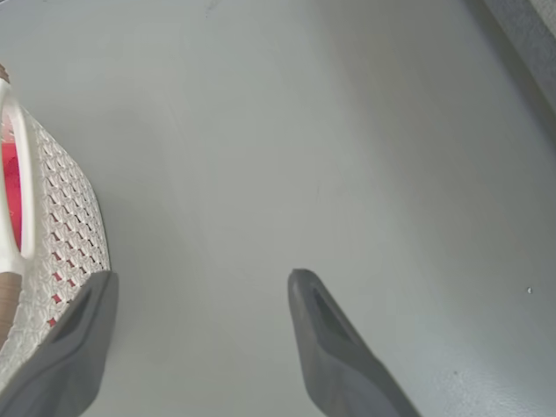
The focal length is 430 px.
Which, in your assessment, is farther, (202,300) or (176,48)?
(176,48)

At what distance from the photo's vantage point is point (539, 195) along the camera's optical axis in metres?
0.307

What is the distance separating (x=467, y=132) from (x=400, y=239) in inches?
3.57

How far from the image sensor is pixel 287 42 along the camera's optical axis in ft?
1.259

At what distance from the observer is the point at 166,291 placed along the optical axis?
0.321 meters

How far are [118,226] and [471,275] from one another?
0.878 ft

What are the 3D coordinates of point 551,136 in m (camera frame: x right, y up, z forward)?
(0.182, 0.047, 0.319)

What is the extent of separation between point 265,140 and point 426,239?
0.468 ft

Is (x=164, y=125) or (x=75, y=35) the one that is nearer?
(x=164, y=125)

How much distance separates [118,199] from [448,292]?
0.868 feet

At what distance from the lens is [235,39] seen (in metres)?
0.395

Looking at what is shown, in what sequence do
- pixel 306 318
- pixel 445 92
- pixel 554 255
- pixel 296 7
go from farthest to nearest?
pixel 296 7 → pixel 445 92 → pixel 554 255 → pixel 306 318

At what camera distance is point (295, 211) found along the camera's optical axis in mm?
329

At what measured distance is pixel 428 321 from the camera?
0.287 meters

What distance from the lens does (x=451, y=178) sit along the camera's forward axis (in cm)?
32.0

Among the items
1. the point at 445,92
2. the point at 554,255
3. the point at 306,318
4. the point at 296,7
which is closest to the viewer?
the point at 306,318

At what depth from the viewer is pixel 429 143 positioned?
332 millimetres

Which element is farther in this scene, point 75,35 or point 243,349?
point 75,35

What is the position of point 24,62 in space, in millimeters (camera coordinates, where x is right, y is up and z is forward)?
(-263, 153, 433)

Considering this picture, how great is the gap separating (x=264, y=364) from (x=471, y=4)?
31.3 cm

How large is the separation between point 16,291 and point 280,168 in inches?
8.52

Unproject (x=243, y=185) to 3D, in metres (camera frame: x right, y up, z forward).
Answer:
(-0.028, 0.018, 0.343)

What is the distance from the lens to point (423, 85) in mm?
349
